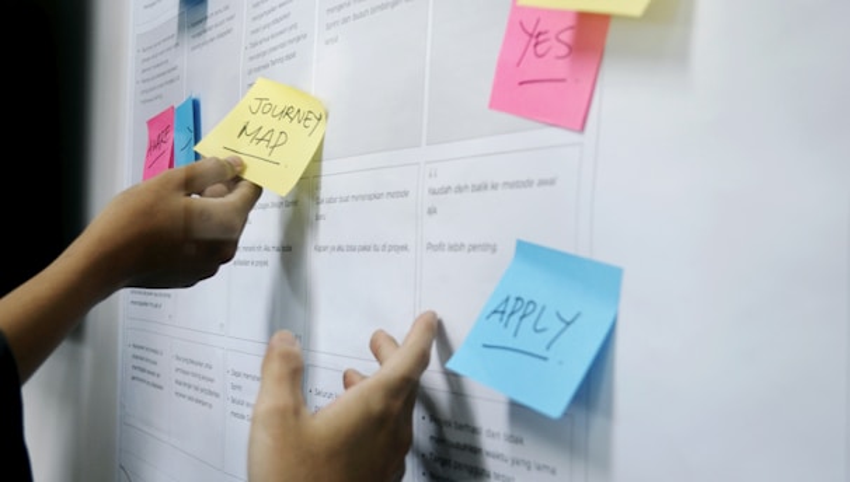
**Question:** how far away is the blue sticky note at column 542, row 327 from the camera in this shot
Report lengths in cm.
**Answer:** 37.7 cm

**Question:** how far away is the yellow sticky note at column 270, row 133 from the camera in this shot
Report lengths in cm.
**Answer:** 53.3 cm

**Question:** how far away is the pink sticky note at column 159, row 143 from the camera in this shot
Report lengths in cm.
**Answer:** 68.4 cm

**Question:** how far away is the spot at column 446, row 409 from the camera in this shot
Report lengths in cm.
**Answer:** 42.4 cm

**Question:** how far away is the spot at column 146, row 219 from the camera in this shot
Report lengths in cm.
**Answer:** 53.4 cm

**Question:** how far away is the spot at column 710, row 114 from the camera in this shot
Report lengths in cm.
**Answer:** 34.1 cm

